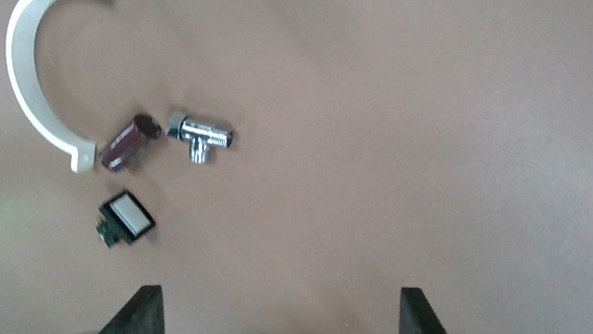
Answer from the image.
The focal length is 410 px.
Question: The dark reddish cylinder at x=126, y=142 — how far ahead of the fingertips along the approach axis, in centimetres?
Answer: Approximately 21.7cm

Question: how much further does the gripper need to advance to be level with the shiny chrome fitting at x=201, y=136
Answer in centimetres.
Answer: Approximately 20.4cm

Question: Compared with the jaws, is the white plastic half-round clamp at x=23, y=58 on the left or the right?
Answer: Left

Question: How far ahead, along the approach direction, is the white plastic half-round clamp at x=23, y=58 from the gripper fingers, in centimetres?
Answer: Approximately 24.3cm

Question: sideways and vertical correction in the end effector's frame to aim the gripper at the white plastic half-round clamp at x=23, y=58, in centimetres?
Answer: Left by 26.9cm, then up by 13.8cm

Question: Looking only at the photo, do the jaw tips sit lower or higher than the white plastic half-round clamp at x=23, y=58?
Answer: Lower

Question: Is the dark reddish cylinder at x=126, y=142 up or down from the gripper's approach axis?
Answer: Up

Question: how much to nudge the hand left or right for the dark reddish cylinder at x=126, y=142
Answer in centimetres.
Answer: Left by 15.8cm

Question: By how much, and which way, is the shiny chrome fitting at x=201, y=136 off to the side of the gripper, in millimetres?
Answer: Left by 84mm

